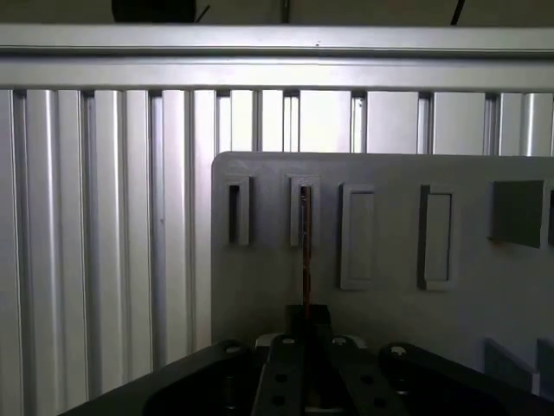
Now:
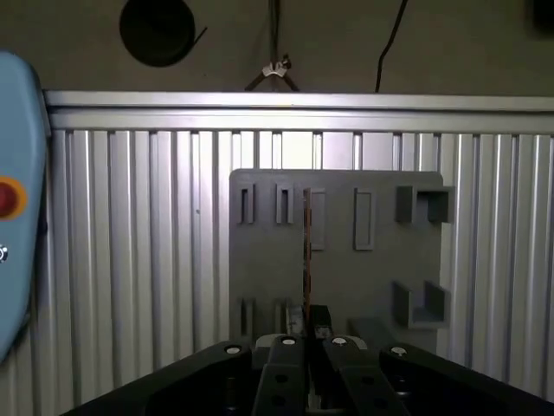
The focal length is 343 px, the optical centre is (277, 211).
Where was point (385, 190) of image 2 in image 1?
[476, 188]
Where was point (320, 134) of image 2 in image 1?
[363, 96]
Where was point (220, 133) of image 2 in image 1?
[197, 94]
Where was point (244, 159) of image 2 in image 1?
[237, 134]
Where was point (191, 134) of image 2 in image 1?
[151, 95]
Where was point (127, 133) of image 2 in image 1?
[47, 92]
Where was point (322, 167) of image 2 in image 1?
[366, 149]
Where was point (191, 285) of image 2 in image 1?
[150, 341]
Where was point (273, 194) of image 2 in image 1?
[284, 194]
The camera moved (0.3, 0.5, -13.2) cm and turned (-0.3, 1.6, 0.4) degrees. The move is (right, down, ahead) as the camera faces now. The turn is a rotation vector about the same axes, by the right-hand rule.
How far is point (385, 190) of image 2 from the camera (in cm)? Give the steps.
In image 1: (476, 188)
Lens distortion: small
Without the rotation = (476, 188) rotated by (0.3, -1.6, -0.4) degrees = (463, 185)
Shift in x = 463 - 385 = 78 px
Pixels from centre = 463 - 277 = 186 px
Depth = (focal length * move right - pixels from centre * move ahead) / shift = (343 * 0.3 - 186 * (-13.2)) / 78 = (102.9 - (-2455.2)) / 78 = 2558.1 / 78 = 32.8 cm
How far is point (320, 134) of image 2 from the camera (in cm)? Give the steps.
In image 1: (363, 96)
Lens distortion: small
Without the rotation = (363, 96) rotated by (0.3, -1.6, -0.4) degrees = (352, 94)
Shift in y = 94 - 134 = -40 px
Pixels from centre = 94 - 211 = -117 px
Depth = (focal length * move down - pixels from centre * move ahead) / shift = (343 * 0.5 - (-117) * (-13.2)) / (-40) = (171.5 - 1544.4) / (-40) = -1372.9 / (-40) = 34.3 cm
